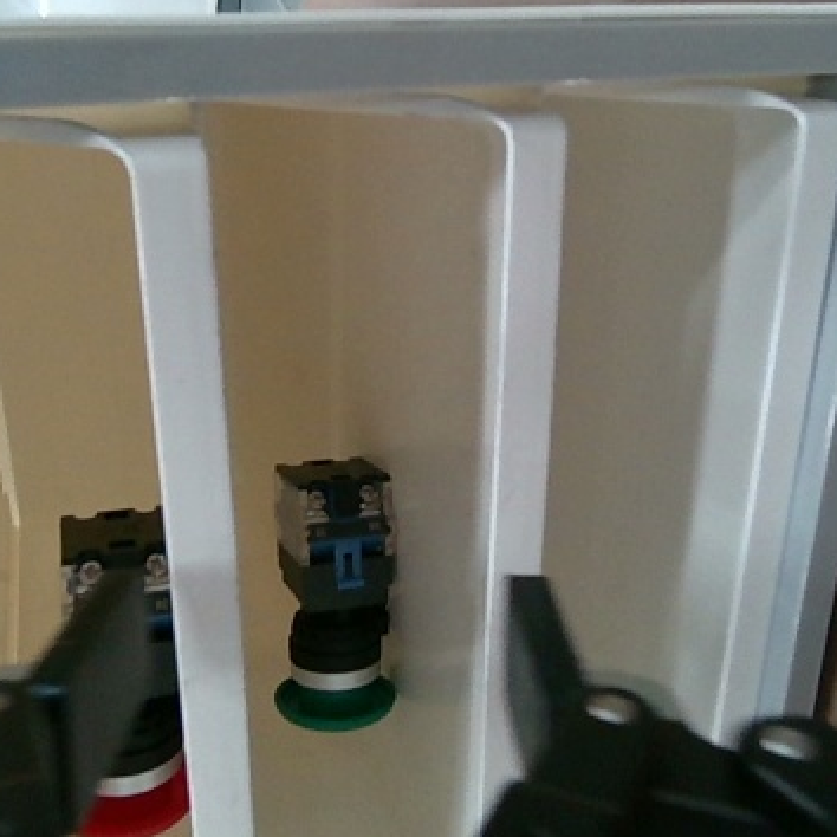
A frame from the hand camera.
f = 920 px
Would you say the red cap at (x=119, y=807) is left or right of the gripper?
Hmm, left.

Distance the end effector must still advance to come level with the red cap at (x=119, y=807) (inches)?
2.4 in ahead.

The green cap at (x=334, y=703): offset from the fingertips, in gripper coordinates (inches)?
Go 0.1 in to the left, 3.0 in down and 4.6 in forward.

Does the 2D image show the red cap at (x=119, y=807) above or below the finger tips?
The red cap at (x=119, y=807) appears below the finger tips in the 2D image.

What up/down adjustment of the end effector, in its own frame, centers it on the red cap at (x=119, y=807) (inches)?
The up/down offset of the red cap at (x=119, y=807) from the tool axis, in the gripper's frame, is 2.9 in down.

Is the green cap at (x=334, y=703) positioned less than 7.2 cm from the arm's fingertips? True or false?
false

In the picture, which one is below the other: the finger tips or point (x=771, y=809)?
Point (x=771, y=809) appears below the finger tips in the picture.

